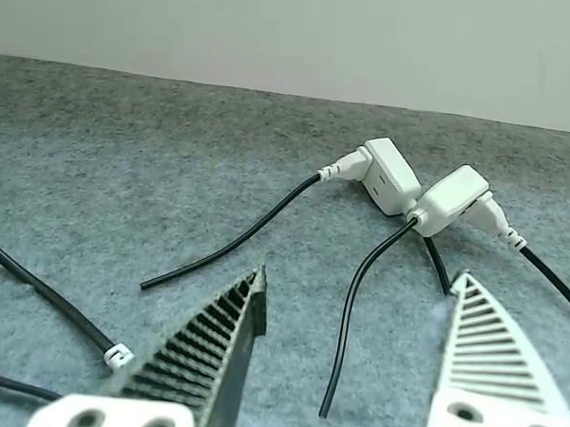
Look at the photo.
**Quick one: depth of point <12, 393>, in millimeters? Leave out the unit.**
170

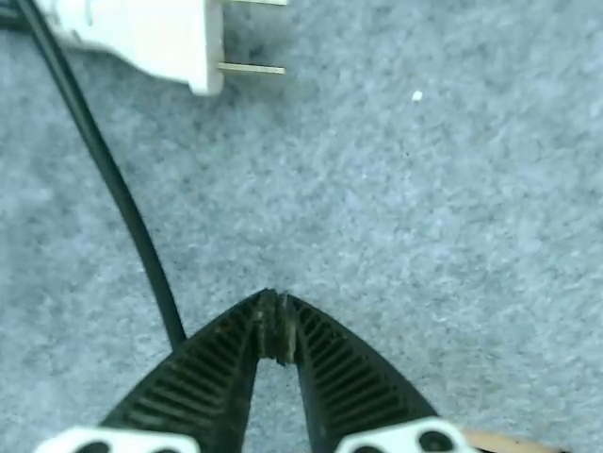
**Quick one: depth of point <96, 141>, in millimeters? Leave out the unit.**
95

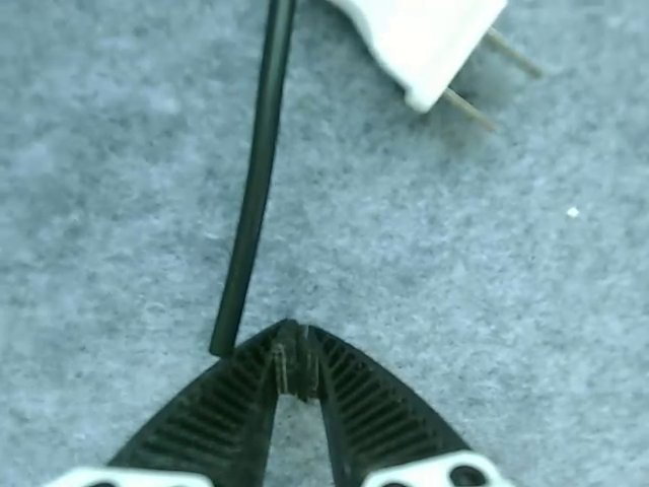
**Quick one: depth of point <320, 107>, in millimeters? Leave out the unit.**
97

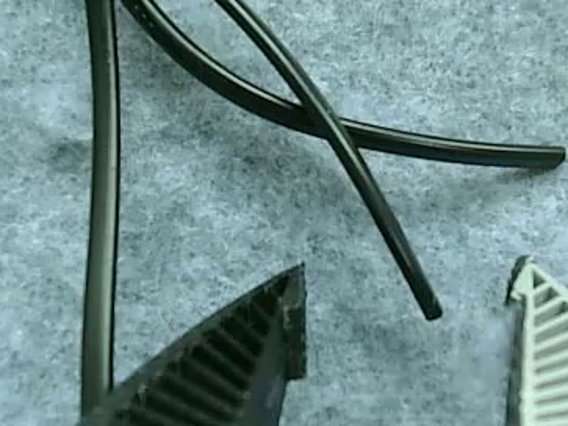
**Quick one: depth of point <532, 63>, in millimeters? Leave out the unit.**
125

